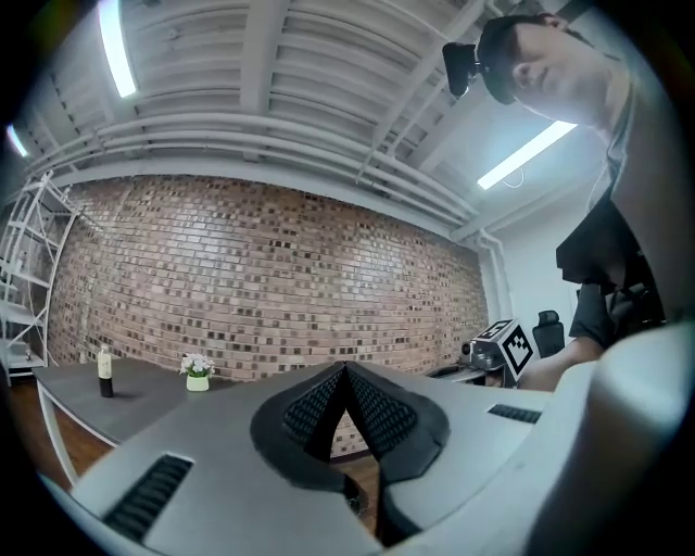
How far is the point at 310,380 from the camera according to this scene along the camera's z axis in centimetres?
7.9

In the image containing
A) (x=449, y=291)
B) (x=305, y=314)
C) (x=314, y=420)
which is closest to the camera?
(x=314, y=420)

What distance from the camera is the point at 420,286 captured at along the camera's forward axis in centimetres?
168.6

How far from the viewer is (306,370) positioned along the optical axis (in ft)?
0.31

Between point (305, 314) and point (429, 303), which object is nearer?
point (305, 314)

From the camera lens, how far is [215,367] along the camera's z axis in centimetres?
83.0

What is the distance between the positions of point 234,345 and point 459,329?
7.721 feet

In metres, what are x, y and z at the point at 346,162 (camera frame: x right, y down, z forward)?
(0.000, -1.011, 1.286)

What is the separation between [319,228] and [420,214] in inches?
58.11

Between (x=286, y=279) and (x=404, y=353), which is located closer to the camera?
(x=286, y=279)

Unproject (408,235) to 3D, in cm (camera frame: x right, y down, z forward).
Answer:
(73.0, -48.4, 183.9)

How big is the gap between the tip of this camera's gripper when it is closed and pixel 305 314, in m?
1.12

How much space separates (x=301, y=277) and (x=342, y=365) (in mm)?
1181

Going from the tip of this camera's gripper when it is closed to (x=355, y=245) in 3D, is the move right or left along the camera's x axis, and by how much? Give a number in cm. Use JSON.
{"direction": "right", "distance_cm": 7.2}

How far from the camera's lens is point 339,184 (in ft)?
5.39

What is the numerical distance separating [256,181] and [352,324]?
154.7 cm

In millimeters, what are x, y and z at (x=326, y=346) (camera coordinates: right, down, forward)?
(-153, 528, 1154)

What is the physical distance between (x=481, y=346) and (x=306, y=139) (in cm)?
191.9

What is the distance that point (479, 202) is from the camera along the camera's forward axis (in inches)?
74.37

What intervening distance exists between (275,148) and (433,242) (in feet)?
6.90

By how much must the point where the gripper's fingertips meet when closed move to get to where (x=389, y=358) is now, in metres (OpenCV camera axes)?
(0.360, 0.671, 1.205)

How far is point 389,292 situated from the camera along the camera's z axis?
1499mm

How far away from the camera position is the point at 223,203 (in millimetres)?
1127

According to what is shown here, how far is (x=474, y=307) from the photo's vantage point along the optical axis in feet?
6.64

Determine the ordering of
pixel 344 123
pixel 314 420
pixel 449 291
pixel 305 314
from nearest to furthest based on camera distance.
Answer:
1. pixel 314 420
2. pixel 305 314
3. pixel 344 123
4. pixel 449 291

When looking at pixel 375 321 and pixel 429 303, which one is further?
pixel 429 303

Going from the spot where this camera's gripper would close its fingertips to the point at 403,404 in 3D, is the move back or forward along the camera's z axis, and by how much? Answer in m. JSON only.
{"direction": "back", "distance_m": 0.056}
